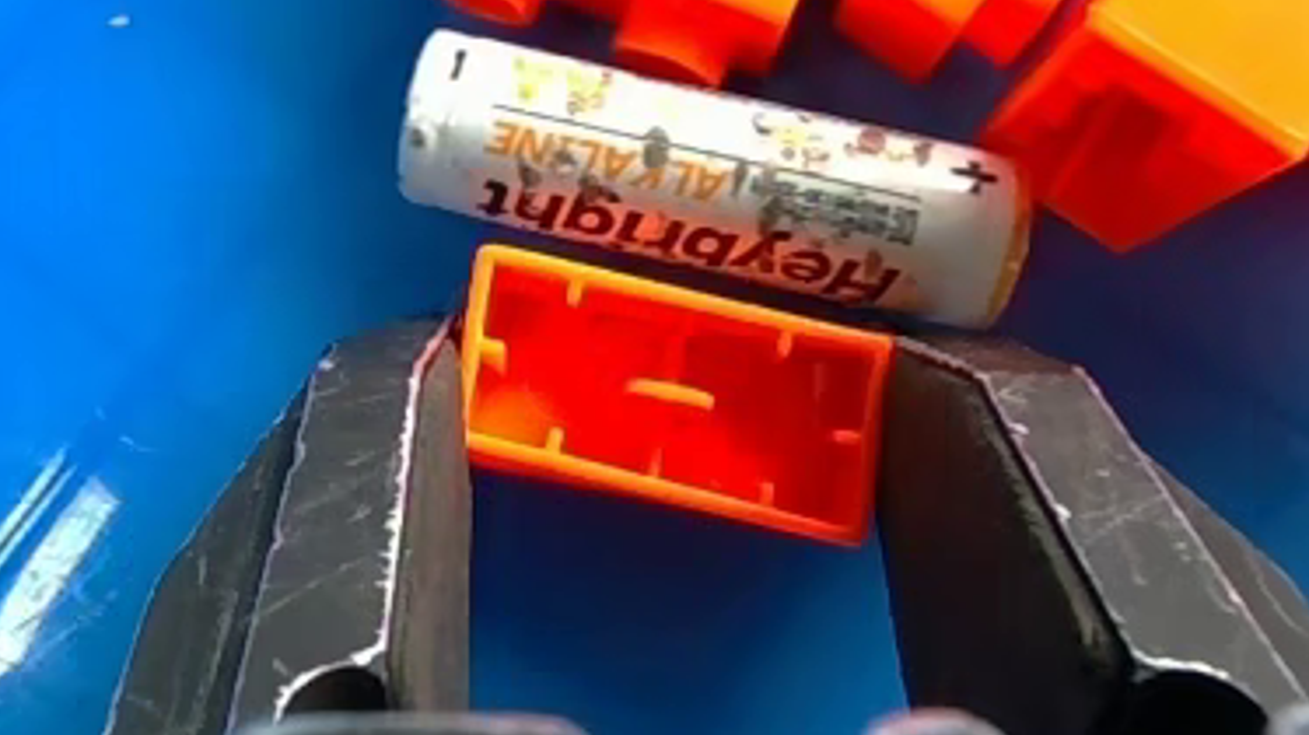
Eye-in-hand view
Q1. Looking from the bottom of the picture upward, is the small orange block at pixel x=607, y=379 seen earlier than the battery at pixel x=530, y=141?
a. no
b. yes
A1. b.

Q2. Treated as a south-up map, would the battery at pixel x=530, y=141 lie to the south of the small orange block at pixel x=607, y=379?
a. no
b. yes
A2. b.

